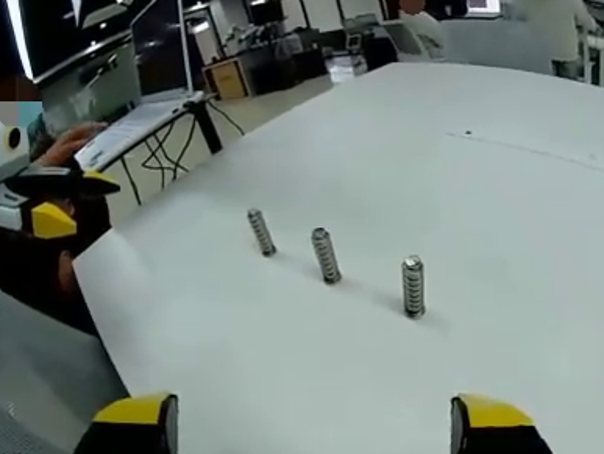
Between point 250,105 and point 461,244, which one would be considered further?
point 250,105

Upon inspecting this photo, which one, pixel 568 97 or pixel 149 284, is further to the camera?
pixel 568 97

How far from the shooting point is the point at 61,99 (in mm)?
4371

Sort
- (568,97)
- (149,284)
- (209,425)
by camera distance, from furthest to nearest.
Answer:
(568,97) > (149,284) > (209,425)

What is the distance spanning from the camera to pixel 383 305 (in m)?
0.271

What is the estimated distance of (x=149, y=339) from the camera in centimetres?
31.0

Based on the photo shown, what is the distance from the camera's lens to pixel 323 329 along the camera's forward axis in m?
0.266

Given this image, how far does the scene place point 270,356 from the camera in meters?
0.258

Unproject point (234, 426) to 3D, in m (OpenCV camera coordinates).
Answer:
(-0.052, 0.149, 0.212)

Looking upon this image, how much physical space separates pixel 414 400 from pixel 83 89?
21.094ft

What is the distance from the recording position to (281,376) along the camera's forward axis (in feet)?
0.785

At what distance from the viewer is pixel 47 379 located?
225mm

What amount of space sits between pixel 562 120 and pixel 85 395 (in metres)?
0.848

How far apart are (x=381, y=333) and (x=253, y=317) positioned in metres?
0.121

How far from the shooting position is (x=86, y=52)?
171.26 inches

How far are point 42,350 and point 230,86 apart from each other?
5.301m

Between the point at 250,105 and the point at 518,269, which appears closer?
the point at 518,269

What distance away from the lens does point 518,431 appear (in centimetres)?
5.8

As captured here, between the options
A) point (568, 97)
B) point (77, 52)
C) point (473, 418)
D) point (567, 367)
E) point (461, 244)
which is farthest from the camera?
point (77, 52)

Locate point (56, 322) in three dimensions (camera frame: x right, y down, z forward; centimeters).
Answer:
(-29.1, 10.4, 30.0)

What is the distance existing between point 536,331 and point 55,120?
6.468 meters

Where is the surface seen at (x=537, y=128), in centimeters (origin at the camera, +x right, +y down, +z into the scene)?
(41.3, -18.6, 45.8)

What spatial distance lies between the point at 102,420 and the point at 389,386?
19.5 centimetres
